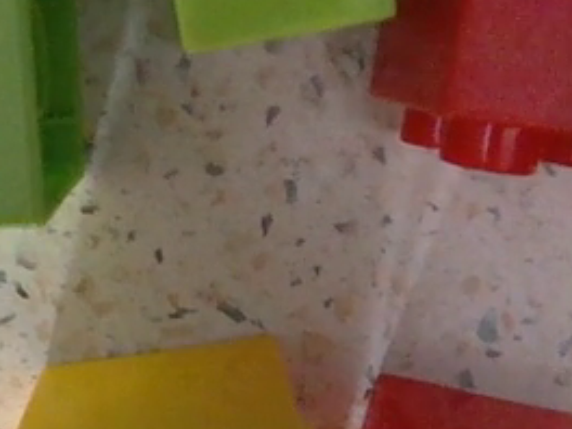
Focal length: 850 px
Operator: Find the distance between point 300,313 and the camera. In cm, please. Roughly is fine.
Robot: 11
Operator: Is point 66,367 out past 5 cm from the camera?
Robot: yes
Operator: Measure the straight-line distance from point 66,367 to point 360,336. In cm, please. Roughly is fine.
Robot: 4
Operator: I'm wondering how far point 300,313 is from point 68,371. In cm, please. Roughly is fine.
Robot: 3
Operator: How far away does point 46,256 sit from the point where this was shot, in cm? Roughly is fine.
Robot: 11
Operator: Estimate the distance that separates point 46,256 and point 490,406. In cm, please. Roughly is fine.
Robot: 6
